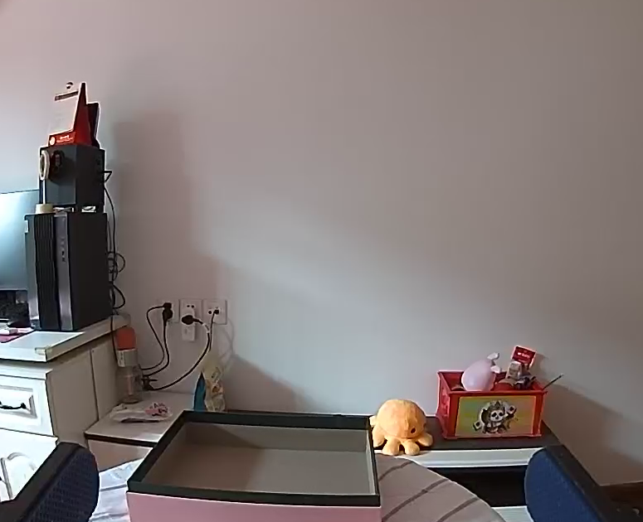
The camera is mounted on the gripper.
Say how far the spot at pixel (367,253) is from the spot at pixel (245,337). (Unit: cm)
About 50.8 centimetres.
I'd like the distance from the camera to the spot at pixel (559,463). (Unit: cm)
About 9.7 centimetres.
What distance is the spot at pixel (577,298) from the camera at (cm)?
About 165.8 centimetres.
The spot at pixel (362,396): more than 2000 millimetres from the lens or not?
No.
